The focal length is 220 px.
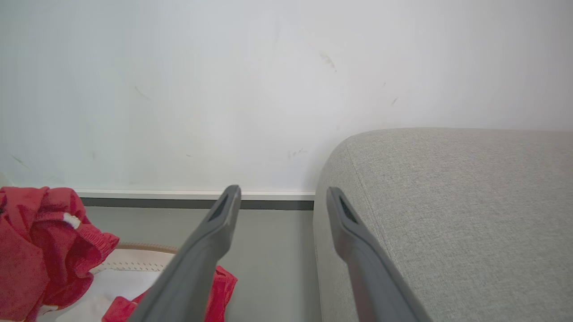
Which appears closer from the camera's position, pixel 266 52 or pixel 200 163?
pixel 266 52

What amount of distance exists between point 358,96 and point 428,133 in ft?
0.629

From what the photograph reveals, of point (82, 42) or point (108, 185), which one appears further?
point (108, 185)

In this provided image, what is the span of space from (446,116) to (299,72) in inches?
14.42

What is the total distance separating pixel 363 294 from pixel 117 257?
1.702 feet

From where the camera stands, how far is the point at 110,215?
0.674m

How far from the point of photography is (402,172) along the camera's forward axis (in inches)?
10.83

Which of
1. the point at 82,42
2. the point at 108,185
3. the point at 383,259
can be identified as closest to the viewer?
the point at 383,259

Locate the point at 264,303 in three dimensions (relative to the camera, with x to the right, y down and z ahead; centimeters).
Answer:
(-4.5, 27.8, 47.7)

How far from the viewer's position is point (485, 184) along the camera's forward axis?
0.232 metres

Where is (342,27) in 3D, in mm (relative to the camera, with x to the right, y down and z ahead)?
(110, -290, 410)

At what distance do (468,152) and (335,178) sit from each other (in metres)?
0.183

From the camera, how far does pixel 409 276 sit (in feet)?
0.605

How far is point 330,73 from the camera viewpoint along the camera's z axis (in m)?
0.460

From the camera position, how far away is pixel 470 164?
26.2 centimetres

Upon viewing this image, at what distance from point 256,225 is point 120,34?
21.56 inches

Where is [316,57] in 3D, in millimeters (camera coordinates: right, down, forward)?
(64, -248, 443)

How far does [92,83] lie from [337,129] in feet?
1.902

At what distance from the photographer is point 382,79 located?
463 millimetres

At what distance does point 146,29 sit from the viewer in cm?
41.8

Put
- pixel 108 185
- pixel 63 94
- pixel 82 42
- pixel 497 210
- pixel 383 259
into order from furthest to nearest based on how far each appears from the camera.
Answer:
pixel 108 185 → pixel 63 94 → pixel 82 42 → pixel 497 210 → pixel 383 259

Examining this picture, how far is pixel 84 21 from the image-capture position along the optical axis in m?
0.408

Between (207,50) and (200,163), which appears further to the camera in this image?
(200,163)
